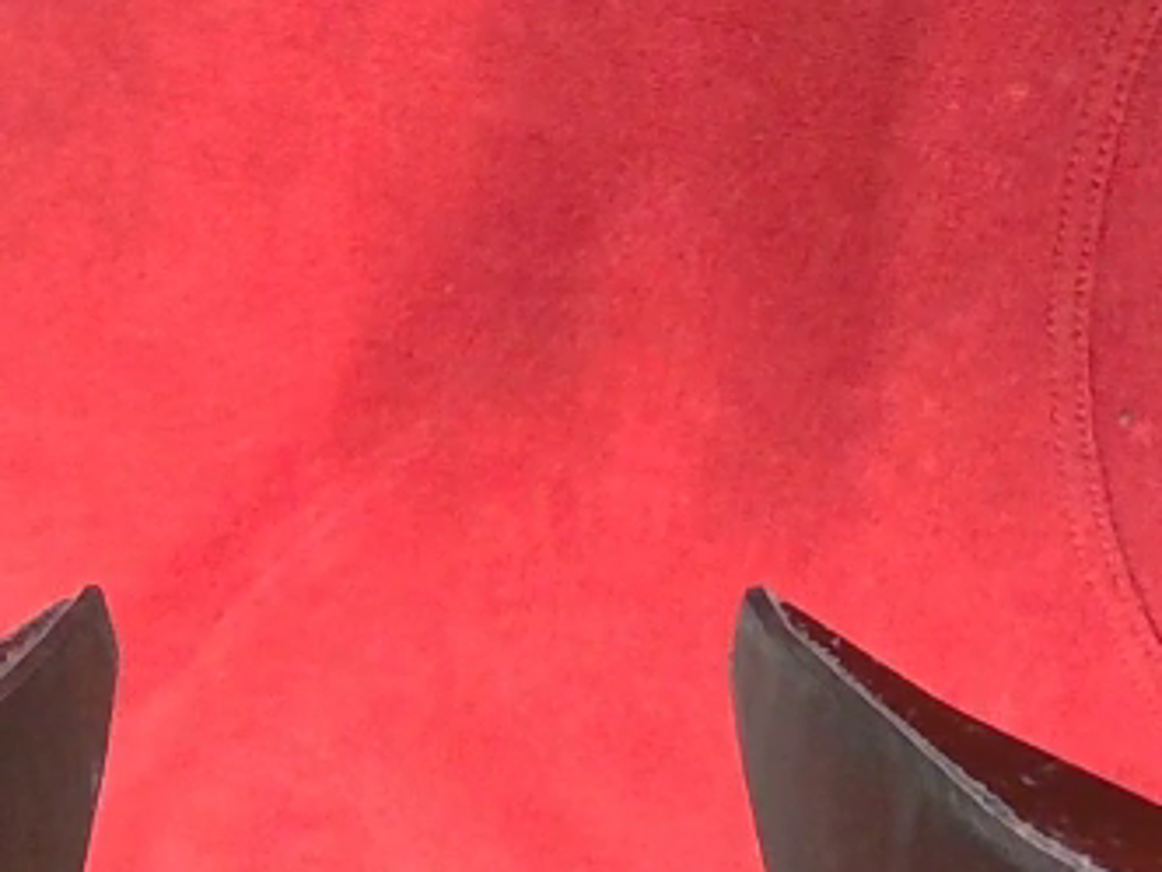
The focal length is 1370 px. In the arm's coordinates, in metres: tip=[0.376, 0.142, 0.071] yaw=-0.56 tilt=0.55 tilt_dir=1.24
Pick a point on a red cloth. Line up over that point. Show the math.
Red cloth: at (376, 141)
Spot straight below the gripper: (469, 467)
Offset right in the picture ~ -0.013 m
Offset up in the picture ~ 0.046 m
Picture right, in the arm's axes = (cos(yaw), sin(yaw)) = (cos(-0.56), sin(-0.56)) = (0.847, -0.531)
Picture up, in the arm's axes = (-sin(yaw), cos(yaw)) = (0.531, 0.847)
Move = offset right * picture right + offset up * picture up = -0.013 * (0.847, -0.531) + 0.046 * (0.531, 0.847) = (0.013, 0.046) m
Target = tip + move = (0.376, 0.142) + (0.013, 0.046) = (0.389, 0.188) m
Length of the move = sqrt(0.013**2 + 0.046**2) = 0.048 m
Lined up before the move (within 0.02 m)? 0.048 >= 0.02, so no
